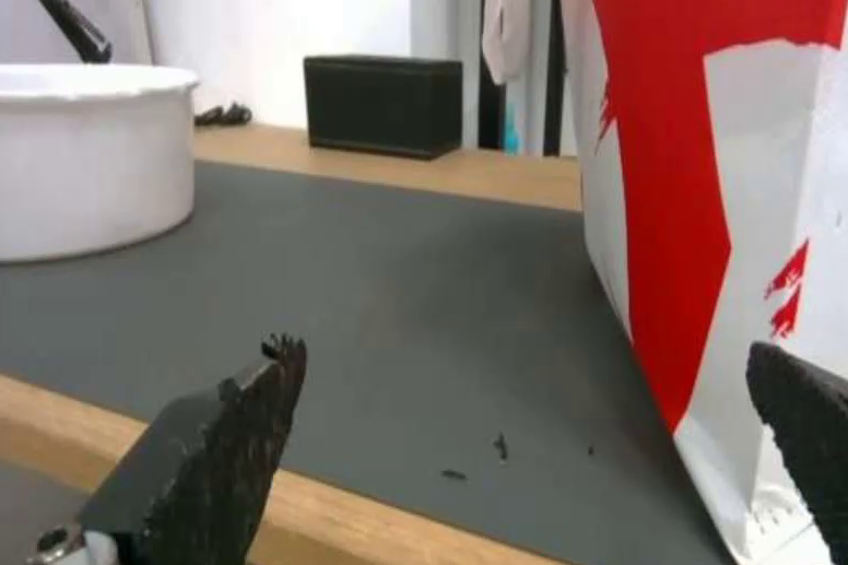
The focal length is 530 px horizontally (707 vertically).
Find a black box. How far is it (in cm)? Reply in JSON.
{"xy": [372, 104], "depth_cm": 73.6}
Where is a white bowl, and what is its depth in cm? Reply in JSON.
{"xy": [77, 164], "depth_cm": 37.3}
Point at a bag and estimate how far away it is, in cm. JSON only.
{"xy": [790, 126], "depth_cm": 15.1}
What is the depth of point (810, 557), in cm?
19.0
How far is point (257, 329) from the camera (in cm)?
35.4
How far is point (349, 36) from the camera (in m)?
0.851
